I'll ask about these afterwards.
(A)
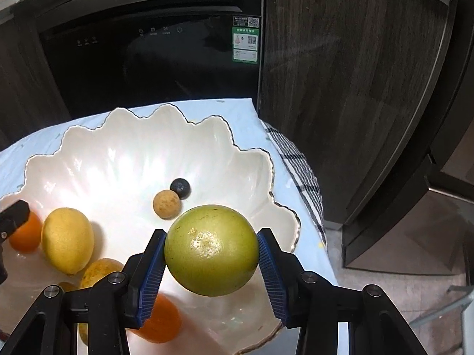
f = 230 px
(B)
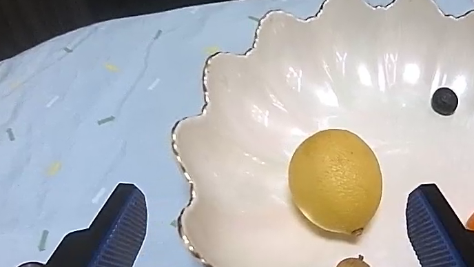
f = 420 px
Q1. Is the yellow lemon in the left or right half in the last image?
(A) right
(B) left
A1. (A) right

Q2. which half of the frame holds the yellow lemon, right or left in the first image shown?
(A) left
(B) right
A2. (A) left

